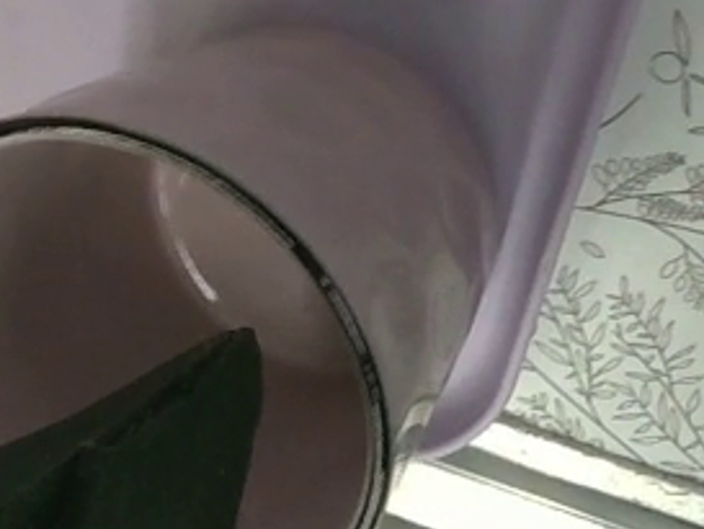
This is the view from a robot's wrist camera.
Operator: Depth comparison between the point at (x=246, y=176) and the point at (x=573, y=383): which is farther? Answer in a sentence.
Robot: The more distant is the point at (x=573, y=383).
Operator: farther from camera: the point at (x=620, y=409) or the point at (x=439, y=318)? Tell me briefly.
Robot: Farther: the point at (x=620, y=409)
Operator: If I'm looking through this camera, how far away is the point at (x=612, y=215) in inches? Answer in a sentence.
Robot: I'd estimate 8.4 inches.
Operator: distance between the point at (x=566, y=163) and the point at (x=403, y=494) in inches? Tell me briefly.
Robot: roughly 4.0 inches
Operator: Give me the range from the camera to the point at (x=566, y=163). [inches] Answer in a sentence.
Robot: I'd say 8.2 inches.
